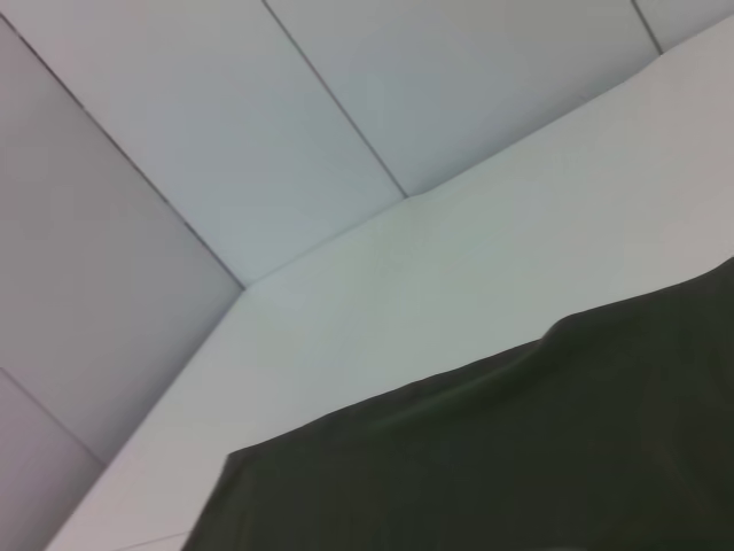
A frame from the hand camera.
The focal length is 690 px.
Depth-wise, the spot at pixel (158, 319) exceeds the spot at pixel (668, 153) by 565 millimetres.
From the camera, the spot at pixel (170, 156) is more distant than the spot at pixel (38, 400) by 163 millimetres.
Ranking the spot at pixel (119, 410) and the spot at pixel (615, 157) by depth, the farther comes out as the spot at pixel (119, 410).
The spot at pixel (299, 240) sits 1213 millimetres from the camera.
